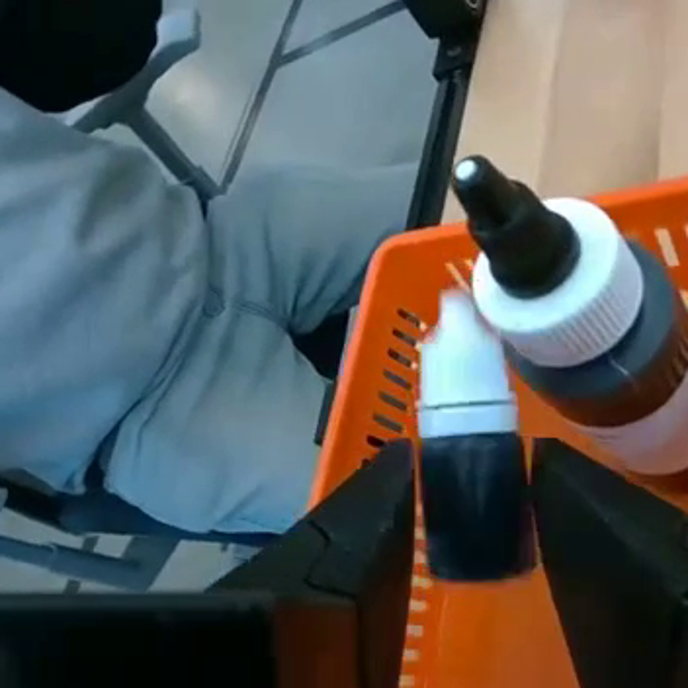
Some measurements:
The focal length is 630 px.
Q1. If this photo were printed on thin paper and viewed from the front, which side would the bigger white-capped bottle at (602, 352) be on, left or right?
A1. Right

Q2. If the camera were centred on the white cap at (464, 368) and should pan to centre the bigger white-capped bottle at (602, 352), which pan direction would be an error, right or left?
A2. Left

